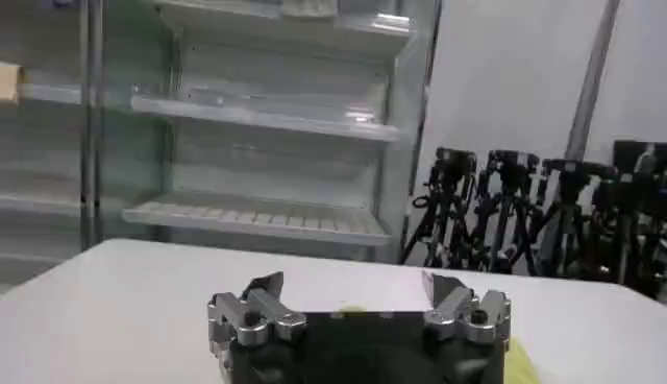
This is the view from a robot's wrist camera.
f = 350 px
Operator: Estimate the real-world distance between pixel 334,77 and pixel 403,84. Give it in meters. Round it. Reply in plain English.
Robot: 0.4 m
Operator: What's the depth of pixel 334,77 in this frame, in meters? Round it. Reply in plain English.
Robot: It's 1.5 m away.
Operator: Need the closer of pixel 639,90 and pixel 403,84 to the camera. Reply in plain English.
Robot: Pixel 403,84 is closer to the camera.
